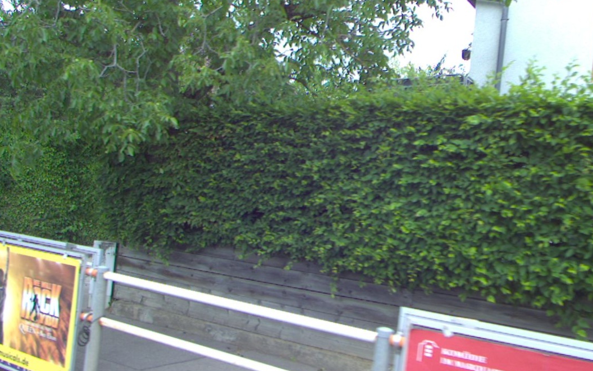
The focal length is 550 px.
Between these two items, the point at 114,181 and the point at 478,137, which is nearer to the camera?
the point at 478,137

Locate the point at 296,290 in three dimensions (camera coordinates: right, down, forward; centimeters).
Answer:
(0, 109, 592)

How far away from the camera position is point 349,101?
5.33 meters

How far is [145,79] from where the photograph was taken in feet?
19.3

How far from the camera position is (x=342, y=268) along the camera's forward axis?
534 centimetres

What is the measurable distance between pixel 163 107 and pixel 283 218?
5.16ft

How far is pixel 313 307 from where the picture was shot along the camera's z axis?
572 centimetres

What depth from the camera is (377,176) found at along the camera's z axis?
17.2 feet

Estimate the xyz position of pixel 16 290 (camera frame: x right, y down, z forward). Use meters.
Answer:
(-2.08, 0.76, 4.17)

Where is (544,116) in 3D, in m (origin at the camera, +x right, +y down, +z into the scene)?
(1.96, -0.52, 4.36)

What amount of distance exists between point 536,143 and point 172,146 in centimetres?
405

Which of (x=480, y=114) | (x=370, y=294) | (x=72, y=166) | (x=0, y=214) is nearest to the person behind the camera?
(x=480, y=114)

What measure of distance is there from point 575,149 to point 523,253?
0.87 metres

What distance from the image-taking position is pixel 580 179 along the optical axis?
4.23m

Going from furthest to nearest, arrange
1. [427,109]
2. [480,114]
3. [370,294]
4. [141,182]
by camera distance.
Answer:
[141,182] > [370,294] > [427,109] > [480,114]

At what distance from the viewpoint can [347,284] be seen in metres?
5.56

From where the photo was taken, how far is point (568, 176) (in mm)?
4241

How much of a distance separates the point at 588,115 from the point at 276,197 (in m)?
2.97

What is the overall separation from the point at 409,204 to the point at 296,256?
1334 mm

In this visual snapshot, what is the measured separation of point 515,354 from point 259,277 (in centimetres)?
278

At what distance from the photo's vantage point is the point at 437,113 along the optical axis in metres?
4.91

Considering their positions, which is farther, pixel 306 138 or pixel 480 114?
pixel 306 138

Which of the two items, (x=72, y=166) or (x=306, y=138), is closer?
(x=306, y=138)
